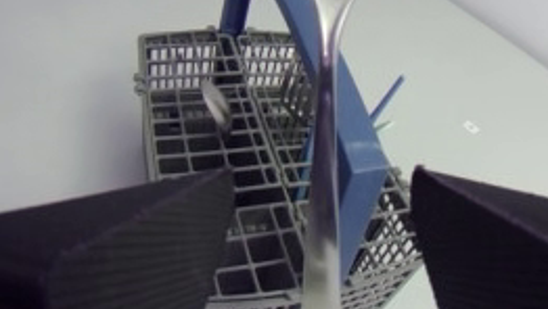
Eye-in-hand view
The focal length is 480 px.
Length of the straight line joining the blue handle at pixel column 360, row 161 and pixel column 254, row 253? I need it in inches. No need to be exact. Don't use digits. four inches
Please tell me the depth of pixel column 203, row 34 as seen from the camera. I need it in inches. No need to be exact. Don't use digits. fourteen inches
How far does the camera sit from pixel column 166, row 289? I need it in inches. No need to be exact. Don't use digits. three inches
Is the blue handle at pixel column 360, row 161 or is pixel column 254, row 253 the farther one from the camera? pixel column 254, row 253
Distance of pixel column 279, row 205 from the lens? I need it in inches. No need to be exact. Don't use digits. ten inches
Estimate how far from the lens pixel column 162, row 264 is. I need it in inches. No need to be exact. Don't use digits. three inches
